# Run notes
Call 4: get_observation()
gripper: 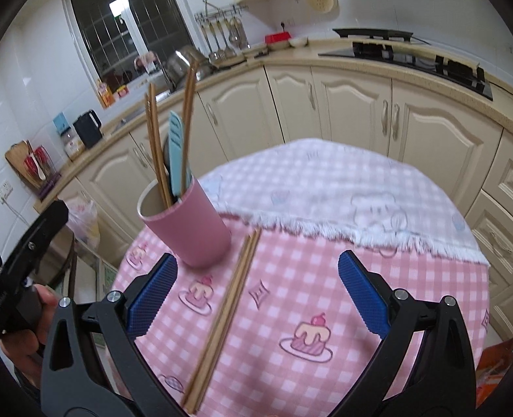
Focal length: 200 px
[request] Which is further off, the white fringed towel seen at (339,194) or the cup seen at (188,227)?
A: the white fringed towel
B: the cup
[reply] A: the white fringed towel
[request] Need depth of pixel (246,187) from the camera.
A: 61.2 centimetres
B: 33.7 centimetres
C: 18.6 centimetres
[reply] B: 33.7 centimetres
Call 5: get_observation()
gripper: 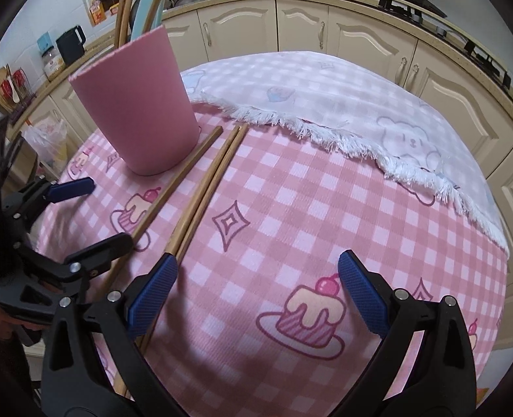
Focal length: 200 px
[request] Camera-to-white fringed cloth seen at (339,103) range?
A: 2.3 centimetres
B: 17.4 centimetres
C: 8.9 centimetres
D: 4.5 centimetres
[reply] B: 17.4 centimetres
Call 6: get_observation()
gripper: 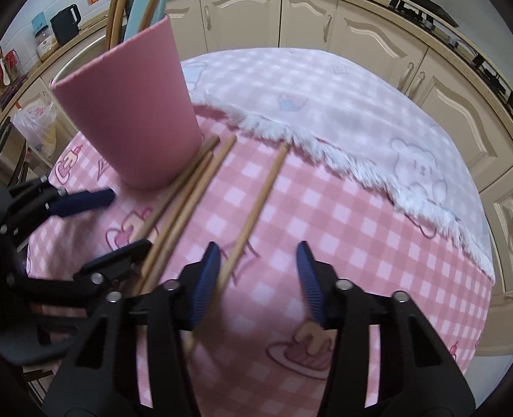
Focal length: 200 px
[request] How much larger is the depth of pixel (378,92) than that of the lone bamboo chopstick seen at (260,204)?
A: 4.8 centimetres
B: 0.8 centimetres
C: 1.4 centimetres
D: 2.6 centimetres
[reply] A: 4.8 centimetres
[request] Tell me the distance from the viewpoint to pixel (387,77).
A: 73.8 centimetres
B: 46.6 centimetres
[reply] B: 46.6 centimetres
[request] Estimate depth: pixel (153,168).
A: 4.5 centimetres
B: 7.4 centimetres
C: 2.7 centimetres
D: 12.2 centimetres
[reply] D: 12.2 centimetres
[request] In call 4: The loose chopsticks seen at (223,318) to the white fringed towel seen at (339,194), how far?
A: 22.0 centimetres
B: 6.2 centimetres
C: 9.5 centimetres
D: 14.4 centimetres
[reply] A: 22.0 centimetres
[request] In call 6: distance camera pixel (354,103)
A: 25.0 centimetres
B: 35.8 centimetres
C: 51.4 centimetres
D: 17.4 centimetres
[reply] D: 17.4 centimetres
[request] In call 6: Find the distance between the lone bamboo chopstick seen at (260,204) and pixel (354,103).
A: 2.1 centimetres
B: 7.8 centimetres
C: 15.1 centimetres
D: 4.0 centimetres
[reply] C: 15.1 centimetres
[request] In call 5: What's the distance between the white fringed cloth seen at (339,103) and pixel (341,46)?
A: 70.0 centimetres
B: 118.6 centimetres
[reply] A: 70.0 centimetres
